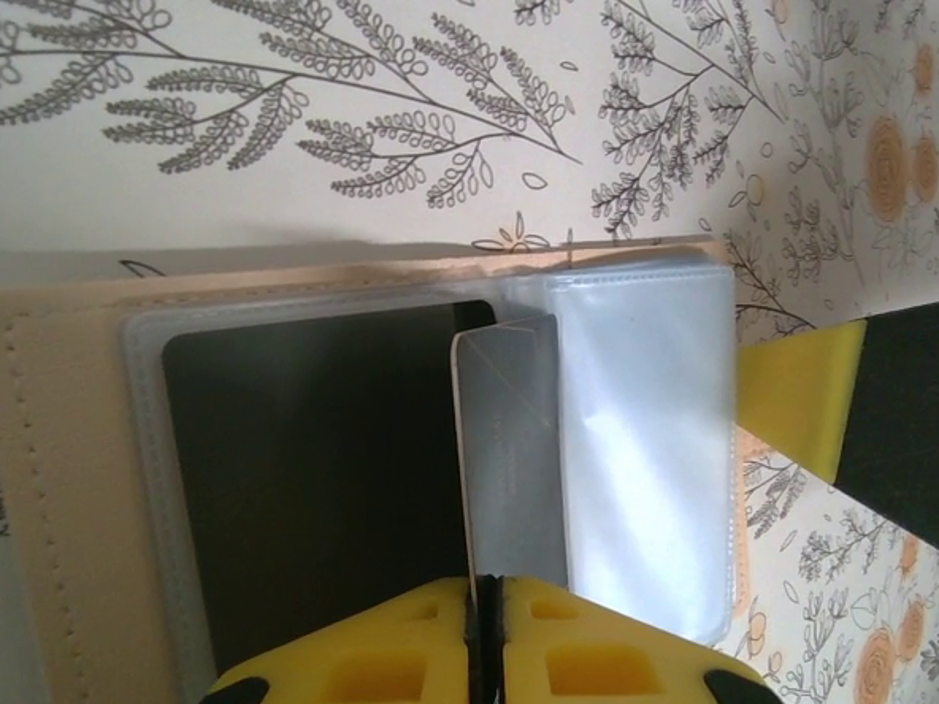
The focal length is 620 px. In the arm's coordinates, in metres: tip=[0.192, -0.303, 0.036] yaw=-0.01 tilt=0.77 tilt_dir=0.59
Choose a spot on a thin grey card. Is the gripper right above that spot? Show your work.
Thin grey card: at (511, 460)
Going straight down, the gripper lands at: (412, 571)
Offset right in the picture: about 0.015 m
Offset up in the picture: about 0.019 m
Picture right, in the arm's axes = (cos(yaw), sin(yaw)) = (cos(-0.01), sin(-0.01)) = (1.000, -0.010)
Picture up, in the arm's axes = (-sin(yaw), cos(yaw)) = (0.010, 1.000)
Move = offset right * picture right + offset up * picture up = 0.015 * (1.000, -0.010) + 0.019 * (0.010, 1.000) = (0.015, 0.019) m
Target = tip + move = (0.192, -0.303) + (0.015, 0.019) = (0.207, -0.284) m
Distance to move = sqrt(0.015^2 + 0.019^2) = 0.024 m
Lined up (within 0.02 m)? 0.024 >= 0.02, so no
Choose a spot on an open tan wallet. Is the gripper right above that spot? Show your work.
Open tan wallet: at (56, 524)
Going straight down, the gripper lands at: (412, 571)
Offset right in the picture: about -0.052 m
Offset up in the picture: about 0.017 m
Picture right, in the arm's axes = (cos(yaw), sin(yaw)) = (cos(-0.01), sin(-0.01)) = (1.000, -0.010)
Picture up, in the arm's axes = (-sin(yaw), cos(yaw)) = (0.010, 1.000)
Move = offset right * picture right + offset up * picture up = -0.052 * (1.000, -0.010) + 0.017 * (0.010, 1.000) = (-0.052, 0.018) m
Target = tip + move = (0.192, -0.303) + (-0.052, 0.018) = (0.140, -0.285) m
Distance to move = sqrt((-0.052)^2 + 0.018^2) = 0.055 m
Lined up (within 0.02 m)? 0.055 >= 0.02, so no
